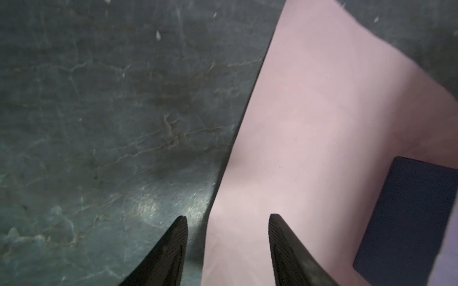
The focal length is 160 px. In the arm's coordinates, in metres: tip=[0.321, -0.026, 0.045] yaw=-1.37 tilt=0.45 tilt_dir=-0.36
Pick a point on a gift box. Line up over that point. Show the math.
Gift box: pixel (406, 223)
Going straight down, the gripper lands at: (215, 199)
Gap right in the picture ≈ 0.175 m
Gap up in the picture ≈ -0.029 m
Picture right, in the arm's axes = (cos(yaw), sin(yaw)) = (cos(-1.37), sin(-1.37)) = (0.199, -0.980)
Picture up, in the arm's axes = (-sin(yaw), cos(yaw)) = (0.980, 0.199)
Move = gap right × picture right + gap up × picture up = 0.175 × (0.199, -0.980) + (-0.029) × (0.980, 0.199) = (0.006, -0.177) m
New position = tip + move = (0.321, -0.026) + (0.006, -0.177) = (0.327, -0.203) m
Distance to move = √(0.006² + (-0.177)²) = 0.177 m
Lined up before moving (within 0.02 m)? 0.177 ≥ 0.02, so no
